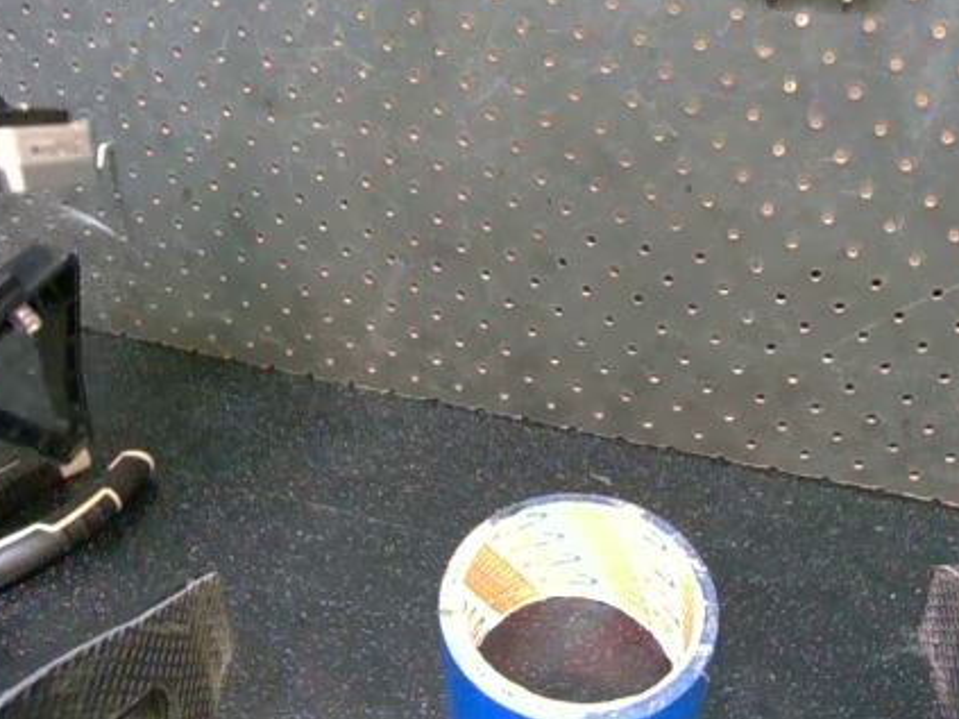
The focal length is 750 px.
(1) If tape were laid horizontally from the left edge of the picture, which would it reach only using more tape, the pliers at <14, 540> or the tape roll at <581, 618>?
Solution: The tape roll
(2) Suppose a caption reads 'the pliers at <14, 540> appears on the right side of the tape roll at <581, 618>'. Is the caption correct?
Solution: No
